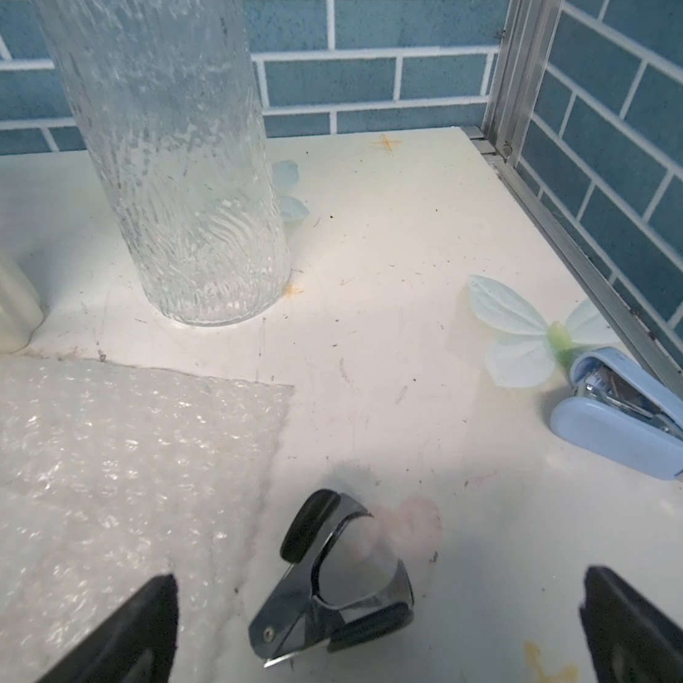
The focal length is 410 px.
Would the gripper still be short of the staple remover at pixel [301, 607] after advancing 6 cm in the direction it points?
(A) No (B) Yes
A
What two moves in the plane perpendicular to the gripper's axis would put the TCP in line with the staple remover at pixel [301, 607]?
(A) right: 2.4 cm, down: 4.9 cm (B) left: 2.4 cm, up: 4.9 cm (C) right: 2.4 cm, up: 4.9 cm (D) left: 2.4 cm, down: 4.9 cm
D
